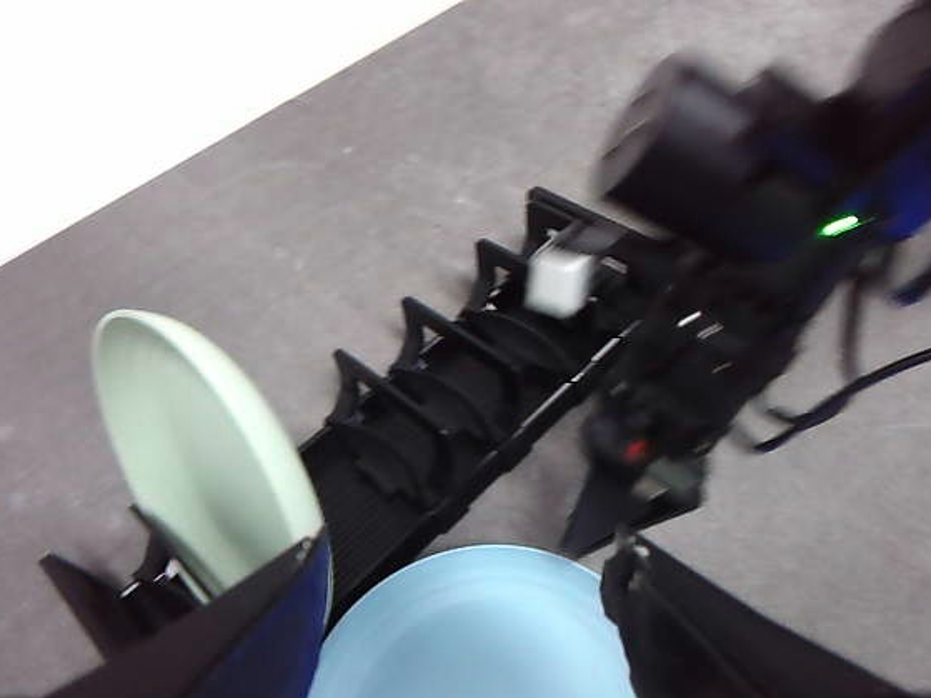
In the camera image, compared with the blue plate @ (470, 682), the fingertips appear higher.
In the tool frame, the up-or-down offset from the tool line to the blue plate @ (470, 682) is 22.2 cm down.
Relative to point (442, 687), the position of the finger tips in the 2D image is higher.
